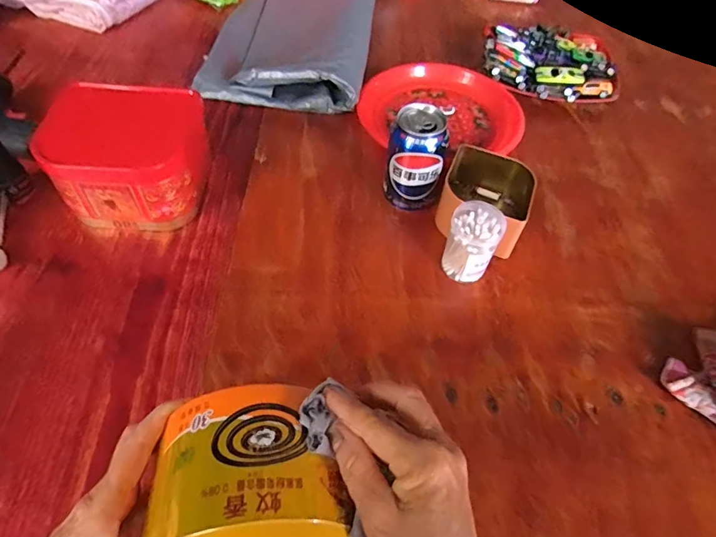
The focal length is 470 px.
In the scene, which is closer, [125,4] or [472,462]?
[472,462]

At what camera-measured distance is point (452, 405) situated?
0.425m

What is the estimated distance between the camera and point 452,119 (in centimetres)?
68.2

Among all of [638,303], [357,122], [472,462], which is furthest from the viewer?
[357,122]

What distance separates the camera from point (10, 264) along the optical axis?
1.619ft

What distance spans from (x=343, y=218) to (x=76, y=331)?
30.0cm

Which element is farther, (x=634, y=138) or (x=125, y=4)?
(x=125, y=4)

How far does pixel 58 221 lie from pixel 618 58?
879 millimetres

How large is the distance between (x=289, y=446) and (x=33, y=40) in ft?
2.609

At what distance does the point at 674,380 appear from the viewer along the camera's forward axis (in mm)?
441

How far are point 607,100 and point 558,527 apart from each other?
60.7cm

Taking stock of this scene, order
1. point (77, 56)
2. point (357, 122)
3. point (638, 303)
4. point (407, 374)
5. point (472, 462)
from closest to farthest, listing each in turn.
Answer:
1. point (472, 462)
2. point (407, 374)
3. point (638, 303)
4. point (357, 122)
5. point (77, 56)

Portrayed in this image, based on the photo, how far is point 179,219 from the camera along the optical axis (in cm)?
53.8

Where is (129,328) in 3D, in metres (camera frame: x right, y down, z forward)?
(-0.226, 0.060, 0.464)

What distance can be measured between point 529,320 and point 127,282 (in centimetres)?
41.9

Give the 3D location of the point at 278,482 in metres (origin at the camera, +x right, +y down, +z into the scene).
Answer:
(-0.043, 0.114, 0.251)

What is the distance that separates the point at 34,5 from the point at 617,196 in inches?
36.84

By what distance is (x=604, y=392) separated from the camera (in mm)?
442

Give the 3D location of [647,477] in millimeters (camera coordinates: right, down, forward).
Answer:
(243, 176, 394)

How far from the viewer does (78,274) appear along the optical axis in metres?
0.497

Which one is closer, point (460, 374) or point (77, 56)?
point (460, 374)

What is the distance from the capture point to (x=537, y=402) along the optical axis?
1.406 feet

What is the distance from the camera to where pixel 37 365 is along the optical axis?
43.5 cm
